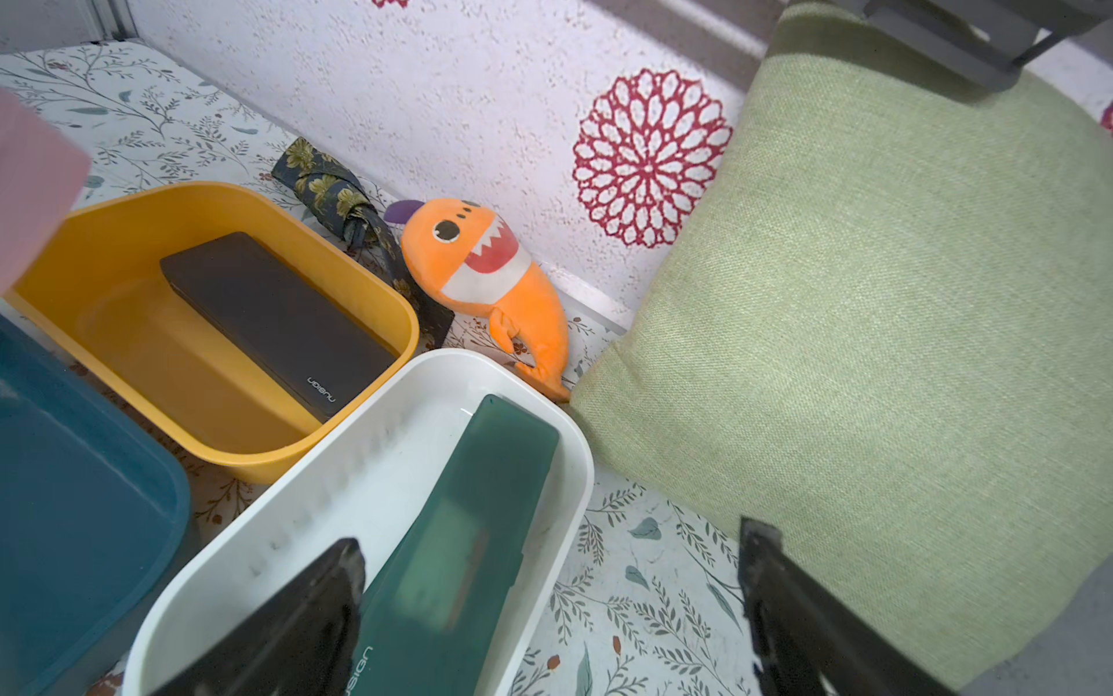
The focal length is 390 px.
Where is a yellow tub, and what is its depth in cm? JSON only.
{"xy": [94, 293], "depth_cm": 29.8}
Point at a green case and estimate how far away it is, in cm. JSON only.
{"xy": [435, 598], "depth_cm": 22.9}
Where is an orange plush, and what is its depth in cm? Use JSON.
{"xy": [469, 262], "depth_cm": 36.4}
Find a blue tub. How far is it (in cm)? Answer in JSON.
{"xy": [98, 535], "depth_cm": 22.9}
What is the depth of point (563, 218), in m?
0.496
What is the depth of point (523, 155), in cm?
46.9
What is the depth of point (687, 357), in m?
0.308
